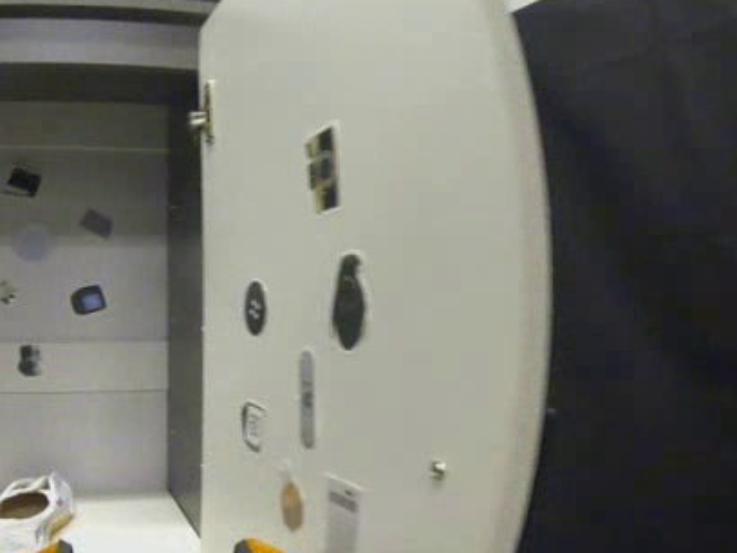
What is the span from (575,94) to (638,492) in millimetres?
850

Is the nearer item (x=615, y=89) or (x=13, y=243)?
(x=13, y=243)

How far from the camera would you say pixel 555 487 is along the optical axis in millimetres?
1094

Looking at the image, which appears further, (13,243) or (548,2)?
(548,2)

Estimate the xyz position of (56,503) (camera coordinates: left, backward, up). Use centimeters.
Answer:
(29.5, -49.0, -26.5)

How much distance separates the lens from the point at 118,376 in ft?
2.191

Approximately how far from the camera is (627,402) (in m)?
0.991

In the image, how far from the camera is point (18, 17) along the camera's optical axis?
40.8 cm

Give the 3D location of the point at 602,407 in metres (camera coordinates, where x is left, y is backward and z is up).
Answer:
(-0.460, -1.039, -0.263)

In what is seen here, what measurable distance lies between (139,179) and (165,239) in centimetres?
9.6

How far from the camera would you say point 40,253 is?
0.638 meters

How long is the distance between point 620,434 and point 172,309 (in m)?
0.827

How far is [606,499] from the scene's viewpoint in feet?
3.221

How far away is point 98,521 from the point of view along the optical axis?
0.573 meters

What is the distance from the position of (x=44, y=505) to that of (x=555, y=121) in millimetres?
1182

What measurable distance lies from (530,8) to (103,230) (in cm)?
110.6

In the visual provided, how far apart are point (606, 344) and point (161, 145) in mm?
860

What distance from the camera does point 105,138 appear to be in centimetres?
69.3

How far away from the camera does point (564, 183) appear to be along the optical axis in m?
1.163

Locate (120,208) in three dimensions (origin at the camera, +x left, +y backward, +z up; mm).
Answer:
(307, -693, 101)
